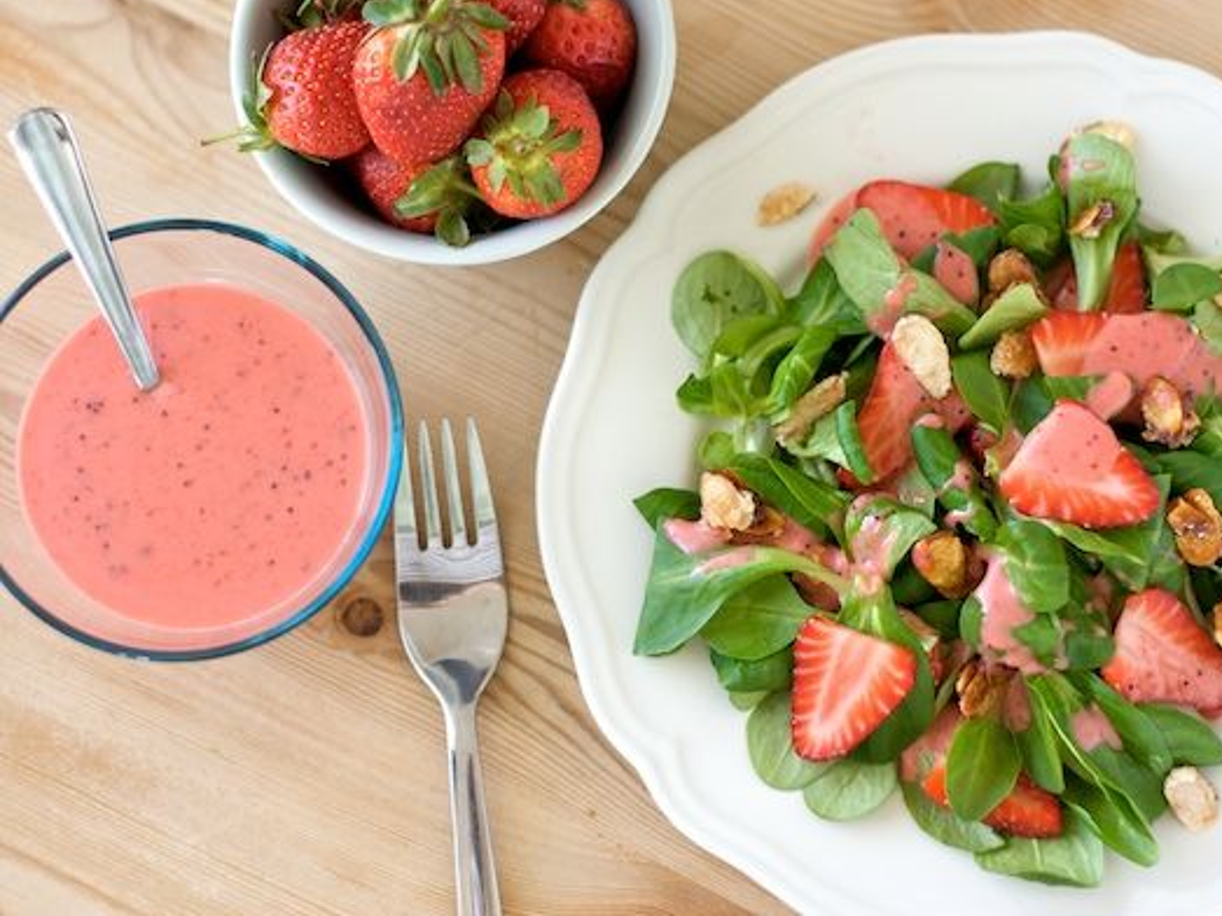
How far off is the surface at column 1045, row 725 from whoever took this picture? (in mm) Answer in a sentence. The estimated depth of the surface at column 1045, row 725 from the camera is 603 millimeters.
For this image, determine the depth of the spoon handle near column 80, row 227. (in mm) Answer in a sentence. Measured from the camera, the spoon handle near column 80, row 227 is 573 millimeters away.
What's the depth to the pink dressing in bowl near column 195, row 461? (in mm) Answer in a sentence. The pink dressing in bowl near column 195, row 461 is at a depth of 607 millimeters.
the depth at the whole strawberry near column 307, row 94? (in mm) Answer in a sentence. Seen from the camera, the whole strawberry near column 307, row 94 lies at a depth of 576 millimeters.
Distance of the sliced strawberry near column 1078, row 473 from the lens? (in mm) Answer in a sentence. The sliced strawberry near column 1078, row 473 appears at a camera distance of 598 millimeters.
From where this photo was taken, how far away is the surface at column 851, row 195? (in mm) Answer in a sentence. By my estimate, the surface at column 851, row 195 is 628 millimeters from the camera.
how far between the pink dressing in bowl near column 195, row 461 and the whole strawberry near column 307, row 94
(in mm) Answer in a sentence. The distance separating the pink dressing in bowl near column 195, row 461 and the whole strawberry near column 307, row 94 is roughly 97 millimeters.
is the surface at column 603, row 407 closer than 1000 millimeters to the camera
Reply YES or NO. YES
